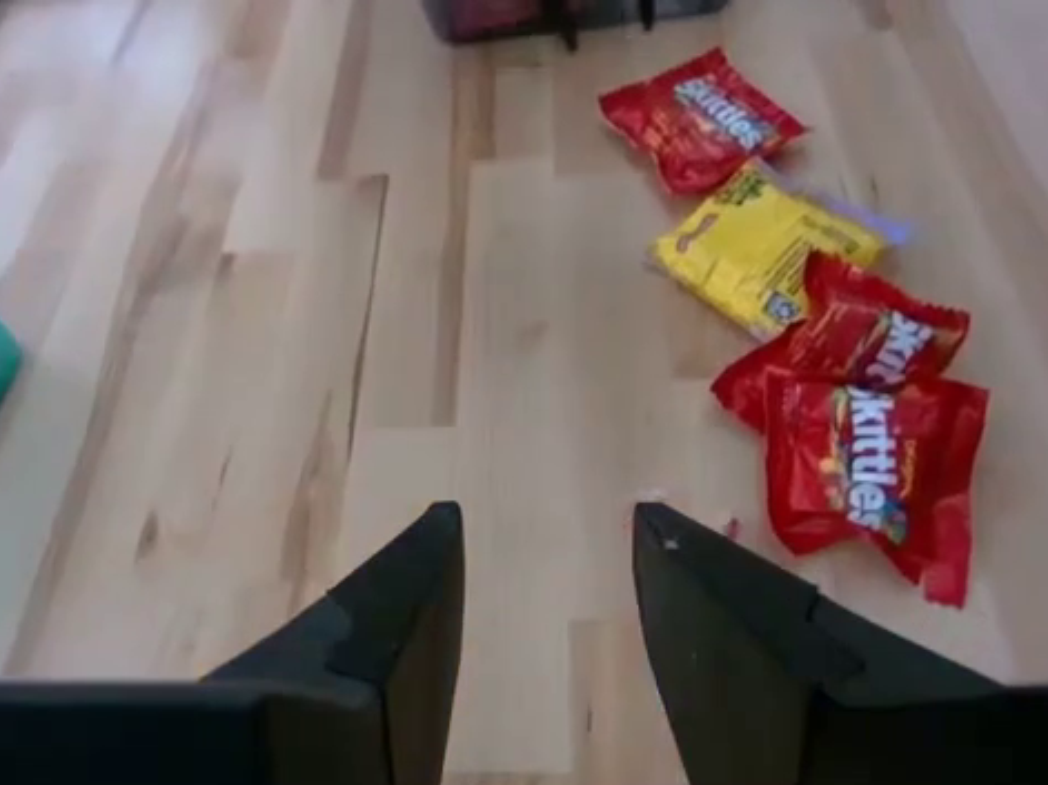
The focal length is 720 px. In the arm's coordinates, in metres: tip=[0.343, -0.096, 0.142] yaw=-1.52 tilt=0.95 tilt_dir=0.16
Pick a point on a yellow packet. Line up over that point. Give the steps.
Yellow packet: pixel (762, 245)
Going straight down, the gripper lands at: (588, 718)
Offset right in the picture ≈ 0.084 m
Offset up in the picture ≈ 0.170 m
Picture right, in the arm's axes = (cos(yaw), sin(yaw)) = (cos(-1.52), sin(-1.52)) = (0.051, -0.999)
Picture up, in the arm's axes = (-sin(yaw), cos(yaw)) = (0.999, 0.051)
Move = offset right × picture right + offset up × picture up = 0.084 × (0.051, -0.999) + 0.170 × (0.999, 0.051) = (0.174, -0.075) m
Goal = tip + move = (0.343, -0.096) + (0.174, -0.075) = (0.517, -0.171) m
Length of the move = √(0.174² + (-0.075)²) = 0.189 m
Lined up already (within 0.02 m)? 0.189 ≥ 0.02, so no
